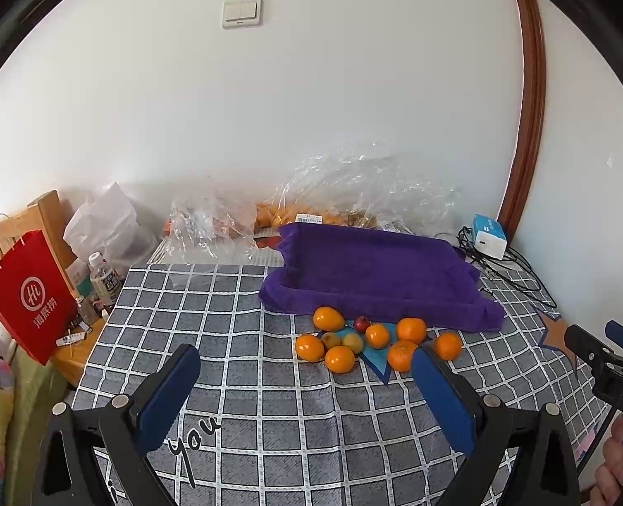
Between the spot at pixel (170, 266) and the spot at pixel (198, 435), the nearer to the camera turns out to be the spot at pixel (198, 435).
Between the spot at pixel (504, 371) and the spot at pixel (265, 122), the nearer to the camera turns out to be the spot at pixel (504, 371).
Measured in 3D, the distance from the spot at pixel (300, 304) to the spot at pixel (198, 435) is 21.3 cm.
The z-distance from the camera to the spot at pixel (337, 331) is 32.8 cm.
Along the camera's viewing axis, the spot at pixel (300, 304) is 33.9 cm out.
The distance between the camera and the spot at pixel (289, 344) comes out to 30.5 cm.
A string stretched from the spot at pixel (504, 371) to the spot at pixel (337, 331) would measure 26.6 cm.
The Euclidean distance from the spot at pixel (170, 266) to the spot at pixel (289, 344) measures 24.7 cm.
